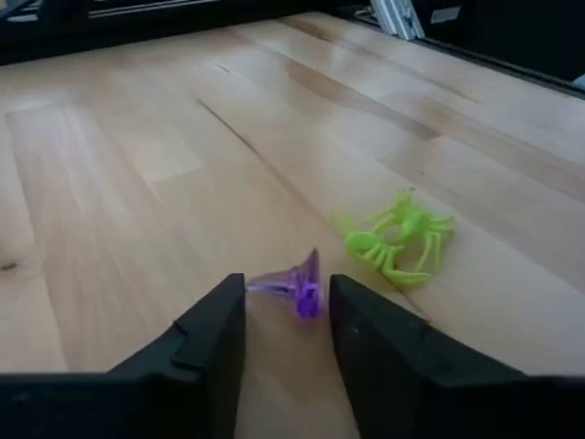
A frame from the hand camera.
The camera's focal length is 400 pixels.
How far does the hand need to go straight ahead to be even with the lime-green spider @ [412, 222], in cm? Around 2.3 cm
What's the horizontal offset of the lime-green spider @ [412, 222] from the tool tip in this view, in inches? Right 1.6 in
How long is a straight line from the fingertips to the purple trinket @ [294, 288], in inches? Around 0.2 in
